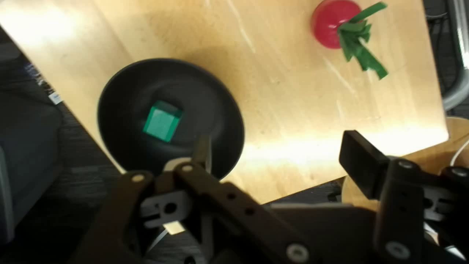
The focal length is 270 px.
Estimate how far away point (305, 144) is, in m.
0.372
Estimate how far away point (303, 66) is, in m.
0.332
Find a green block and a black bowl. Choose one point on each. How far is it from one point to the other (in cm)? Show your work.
Green block: pixel (163, 118), depth ~ 34.6 cm
Black bowl: pixel (166, 80), depth ~ 34.4 cm
Offset across the image ~ 4.9 cm
Depth offset = 34.6 - 34.4 = 0.2 cm
Total distance = sqrt(offset across the image**2 + depth offset**2) = sqrt(4.9**2 + 0.2**2) = 4.9 cm
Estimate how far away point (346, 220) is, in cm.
8.8
